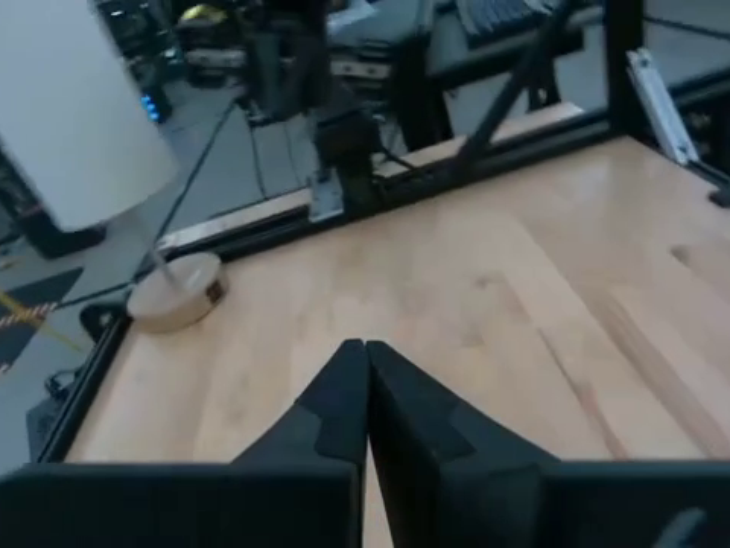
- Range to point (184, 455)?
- 44.2 centimetres
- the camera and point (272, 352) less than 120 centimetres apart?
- yep
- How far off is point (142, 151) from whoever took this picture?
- 54.1 centimetres
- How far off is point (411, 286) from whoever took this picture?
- 55.3 centimetres
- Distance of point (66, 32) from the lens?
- 46.9 centimetres
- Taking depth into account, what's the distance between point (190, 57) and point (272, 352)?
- 29.9 centimetres
